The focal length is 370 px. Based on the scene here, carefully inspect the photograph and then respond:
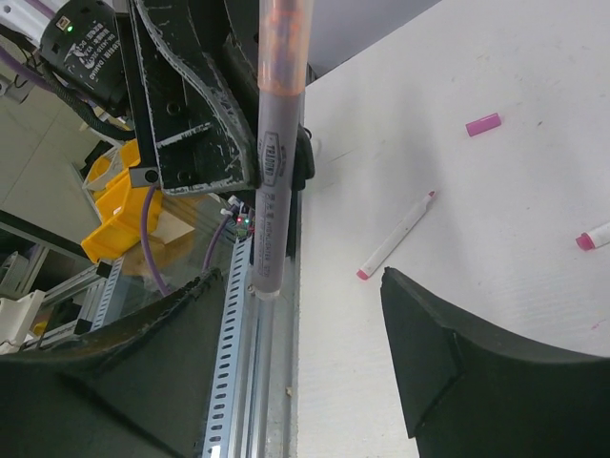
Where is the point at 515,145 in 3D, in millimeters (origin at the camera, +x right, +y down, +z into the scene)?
(193, -80, 340)

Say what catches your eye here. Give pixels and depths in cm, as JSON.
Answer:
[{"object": "loose pink cap", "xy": [483, 124], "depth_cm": 36.5}]

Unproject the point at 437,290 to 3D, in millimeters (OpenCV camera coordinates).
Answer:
(112, 51, 318)

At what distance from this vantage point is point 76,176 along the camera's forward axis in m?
2.578

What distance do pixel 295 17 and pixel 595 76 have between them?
36.5 cm

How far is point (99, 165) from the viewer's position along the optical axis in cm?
243.2

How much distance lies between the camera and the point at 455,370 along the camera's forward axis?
7.6cm

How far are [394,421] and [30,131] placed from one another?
9.581 ft

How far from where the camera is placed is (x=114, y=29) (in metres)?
0.222

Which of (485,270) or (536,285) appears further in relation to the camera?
(485,270)

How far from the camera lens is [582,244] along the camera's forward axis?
26.4 cm

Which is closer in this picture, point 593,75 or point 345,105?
point 593,75

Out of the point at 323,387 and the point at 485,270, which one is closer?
the point at 485,270

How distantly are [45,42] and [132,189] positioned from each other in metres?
0.512

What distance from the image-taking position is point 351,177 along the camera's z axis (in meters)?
0.454

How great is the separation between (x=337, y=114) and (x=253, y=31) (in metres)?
0.391

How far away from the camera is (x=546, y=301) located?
26.4 cm

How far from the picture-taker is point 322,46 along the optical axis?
0.654 m
